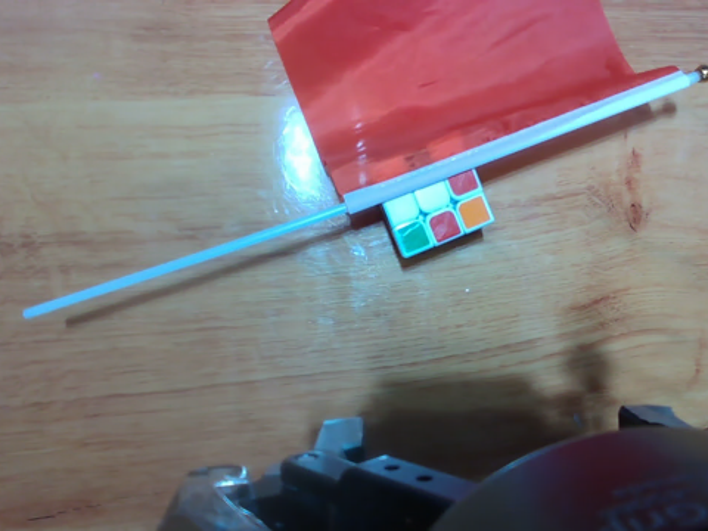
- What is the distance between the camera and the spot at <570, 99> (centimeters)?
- ~37.1 centimeters
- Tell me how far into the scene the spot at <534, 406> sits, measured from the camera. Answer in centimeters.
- ~42.5 centimeters
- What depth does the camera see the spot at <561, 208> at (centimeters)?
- ~42.1 centimeters
